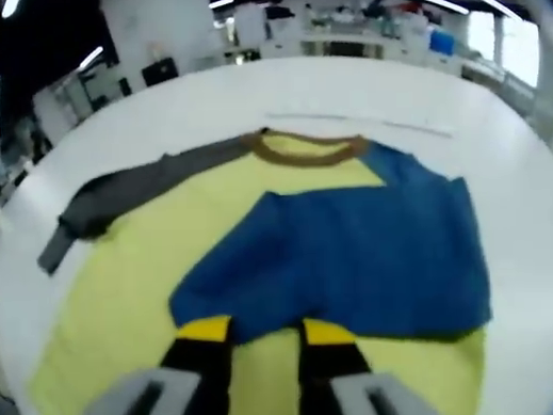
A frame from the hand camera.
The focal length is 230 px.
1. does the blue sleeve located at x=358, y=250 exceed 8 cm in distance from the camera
Yep
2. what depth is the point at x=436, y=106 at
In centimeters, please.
32.3 cm
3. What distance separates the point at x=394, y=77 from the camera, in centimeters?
46.8 cm
